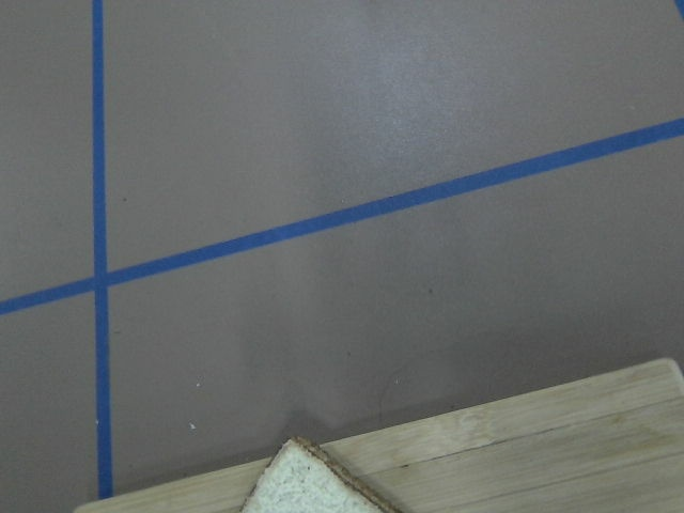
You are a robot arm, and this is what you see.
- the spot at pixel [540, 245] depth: 254 millimeters
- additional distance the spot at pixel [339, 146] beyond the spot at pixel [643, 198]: 39 millimeters
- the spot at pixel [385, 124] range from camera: 287 millimeters
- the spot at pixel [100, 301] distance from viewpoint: 299 millimeters
